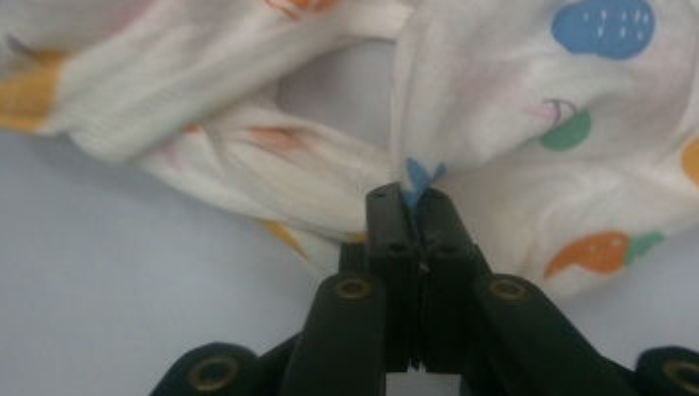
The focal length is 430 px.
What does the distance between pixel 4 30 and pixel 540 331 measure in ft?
0.38

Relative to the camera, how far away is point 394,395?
0.363 ft

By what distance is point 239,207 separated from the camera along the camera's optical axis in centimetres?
10.1

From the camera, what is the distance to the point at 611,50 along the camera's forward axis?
4.83 inches

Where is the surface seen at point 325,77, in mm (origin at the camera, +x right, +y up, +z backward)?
(-8, 39, -140)

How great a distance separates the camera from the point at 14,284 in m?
0.12

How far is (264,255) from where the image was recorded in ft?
0.38

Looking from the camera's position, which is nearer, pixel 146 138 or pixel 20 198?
pixel 146 138

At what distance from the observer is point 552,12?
0.12 metres

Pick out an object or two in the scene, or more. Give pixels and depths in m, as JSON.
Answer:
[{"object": "cloth", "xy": [577, 91], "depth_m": 0.111}]

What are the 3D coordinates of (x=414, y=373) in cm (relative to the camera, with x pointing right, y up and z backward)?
(1.7, -4.6, -11.1)

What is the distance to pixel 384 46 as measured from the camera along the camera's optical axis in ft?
0.47

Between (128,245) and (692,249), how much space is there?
0.527ft

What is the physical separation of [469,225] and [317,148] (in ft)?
0.15

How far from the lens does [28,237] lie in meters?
0.12

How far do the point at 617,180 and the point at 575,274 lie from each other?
1.30 inches

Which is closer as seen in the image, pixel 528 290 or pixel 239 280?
pixel 528 290

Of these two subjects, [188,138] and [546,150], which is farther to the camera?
[546,150]
